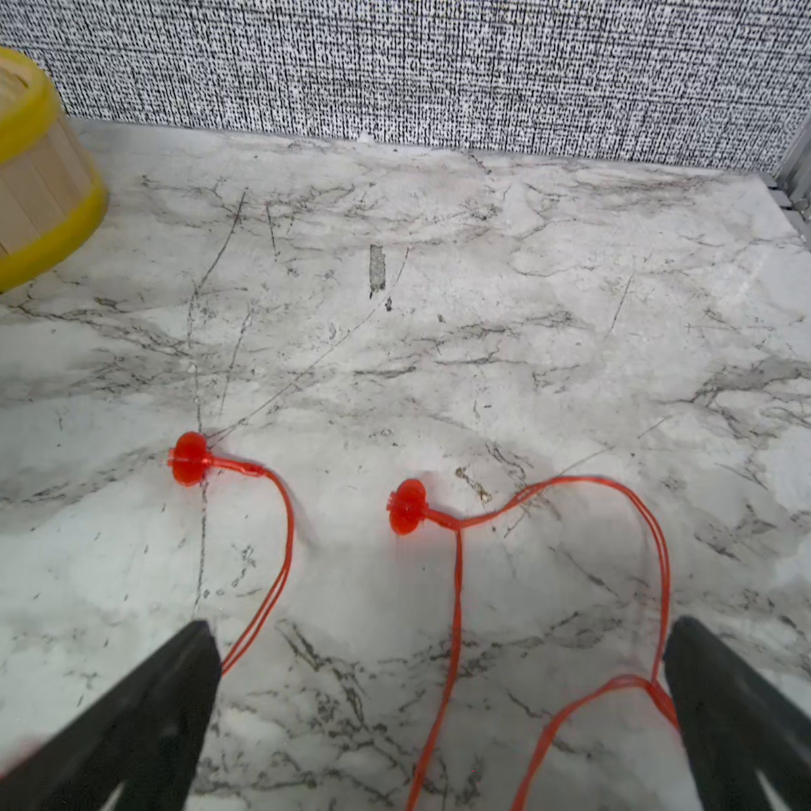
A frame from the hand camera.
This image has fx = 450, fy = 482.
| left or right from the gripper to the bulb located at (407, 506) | left |
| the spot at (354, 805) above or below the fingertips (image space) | below |
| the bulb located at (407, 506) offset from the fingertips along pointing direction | 7.4 cm |
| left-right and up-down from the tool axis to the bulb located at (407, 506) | 1.5 cm to the left, 2.5 cm down |
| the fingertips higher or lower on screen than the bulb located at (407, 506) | lower |
